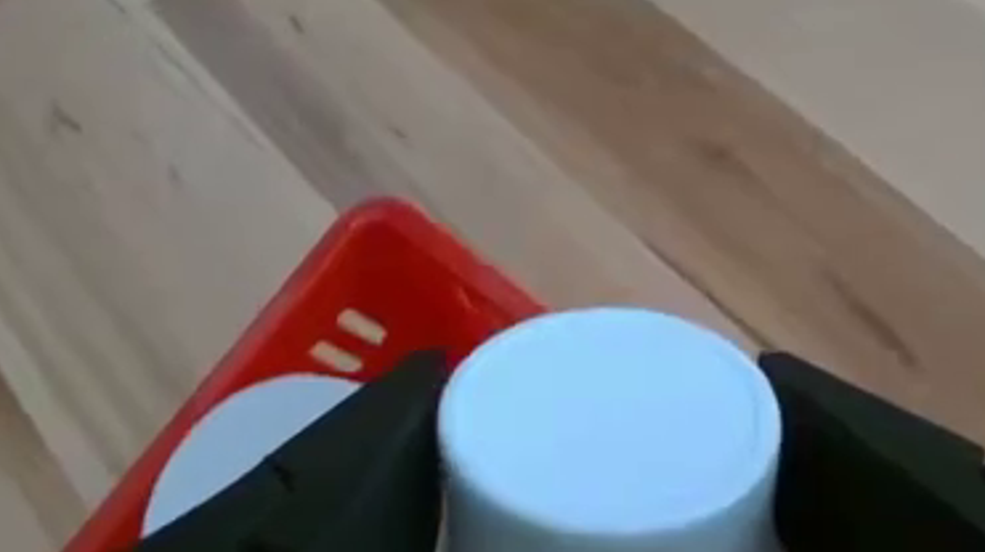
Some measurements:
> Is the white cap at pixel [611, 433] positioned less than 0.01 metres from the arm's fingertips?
no
